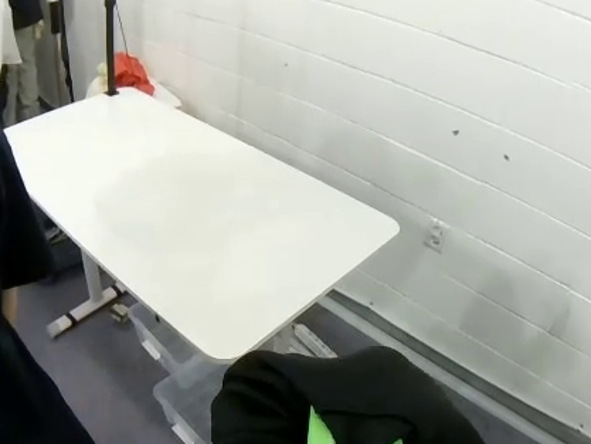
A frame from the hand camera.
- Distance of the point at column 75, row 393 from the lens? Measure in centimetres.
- ~171.2 centimetres
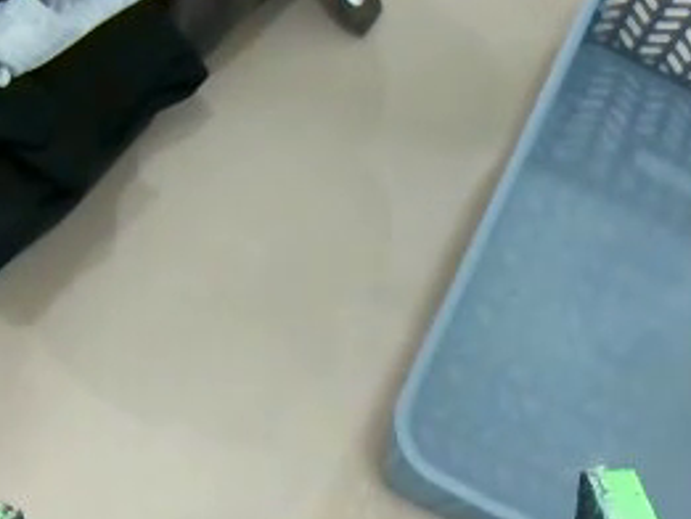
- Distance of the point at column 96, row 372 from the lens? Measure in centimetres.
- ~44.8 centimetres
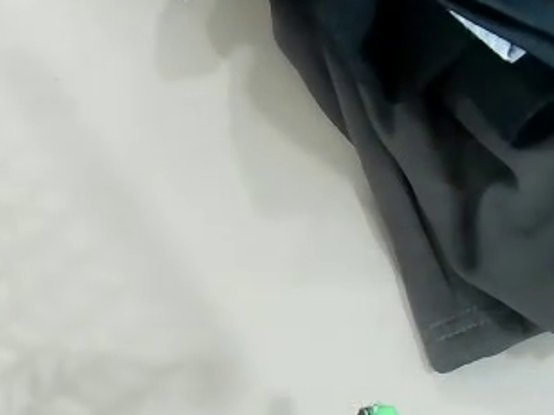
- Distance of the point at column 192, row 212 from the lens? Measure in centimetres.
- ~25.7 centimetres
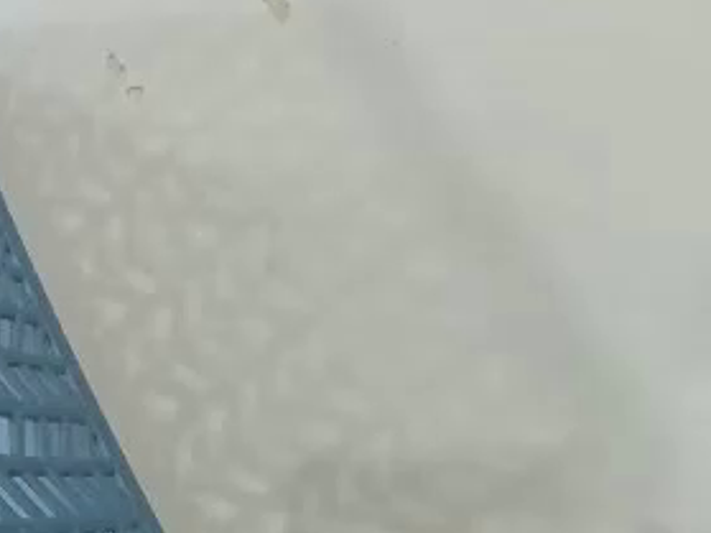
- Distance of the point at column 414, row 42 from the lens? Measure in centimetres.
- ~27.5 centimetres
